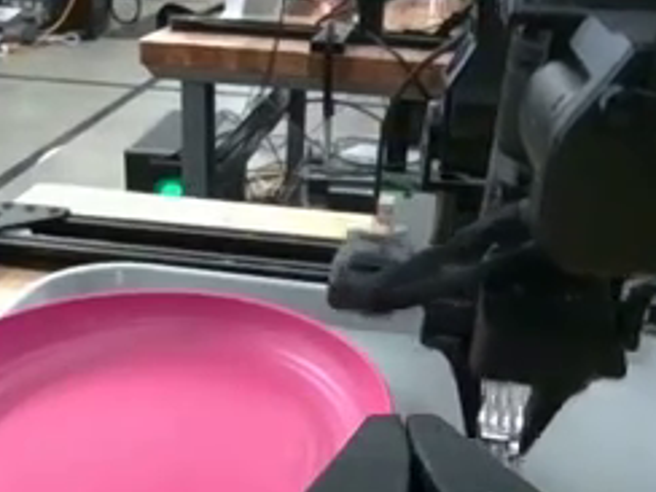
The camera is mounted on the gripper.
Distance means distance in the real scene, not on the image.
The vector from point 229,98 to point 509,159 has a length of 176 centimeters.
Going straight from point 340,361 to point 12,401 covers 18 centimeters.
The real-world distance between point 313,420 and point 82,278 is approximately 22 centimeters.
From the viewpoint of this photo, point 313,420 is 47 centimeters away.
